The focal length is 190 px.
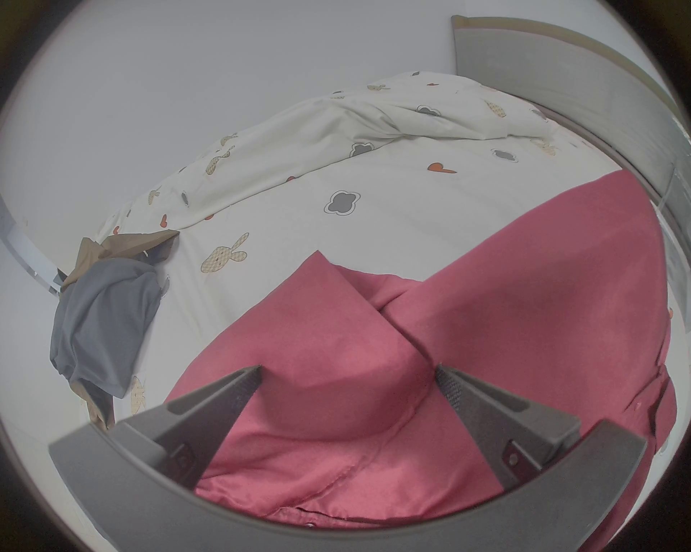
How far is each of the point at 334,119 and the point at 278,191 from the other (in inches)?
6.37

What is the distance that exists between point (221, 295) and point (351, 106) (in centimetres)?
36.3

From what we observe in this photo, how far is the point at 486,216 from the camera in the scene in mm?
160

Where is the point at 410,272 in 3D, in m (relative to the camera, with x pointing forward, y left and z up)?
(0.151, -0.054, 0.005)

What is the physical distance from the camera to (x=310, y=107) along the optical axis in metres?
0.265

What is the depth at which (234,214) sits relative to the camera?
29.9 centimetres

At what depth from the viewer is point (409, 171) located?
0.755 ft

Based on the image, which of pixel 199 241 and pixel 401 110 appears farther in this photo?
pixel 199 241

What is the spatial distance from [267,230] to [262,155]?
0.189 meters

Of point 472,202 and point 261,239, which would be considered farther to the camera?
point 261,239

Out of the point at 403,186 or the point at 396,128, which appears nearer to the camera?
the point at 403,186

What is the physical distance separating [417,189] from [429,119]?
18.0cm

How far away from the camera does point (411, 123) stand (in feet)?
0.840

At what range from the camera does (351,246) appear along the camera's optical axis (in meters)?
0.183

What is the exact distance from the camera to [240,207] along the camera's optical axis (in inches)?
12.06

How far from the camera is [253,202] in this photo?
30.1 centimetres

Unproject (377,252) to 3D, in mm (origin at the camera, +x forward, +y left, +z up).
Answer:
(171, -30, 23)

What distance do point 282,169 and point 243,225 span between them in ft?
0.424

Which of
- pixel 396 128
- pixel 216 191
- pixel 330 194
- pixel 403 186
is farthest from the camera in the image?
pixel 216 191

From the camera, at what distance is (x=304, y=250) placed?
19.7 centimetres

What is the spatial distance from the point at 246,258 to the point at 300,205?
0.103 meters

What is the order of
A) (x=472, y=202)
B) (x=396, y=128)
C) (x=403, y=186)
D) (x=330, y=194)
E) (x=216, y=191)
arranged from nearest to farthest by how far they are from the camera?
(x=472, y=202) → (x=403, y=186) → (x=330, y=194) → (x=396, y=128) → (x=216, y=191)

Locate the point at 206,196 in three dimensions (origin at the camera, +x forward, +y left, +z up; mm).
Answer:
(339, 310, 181)
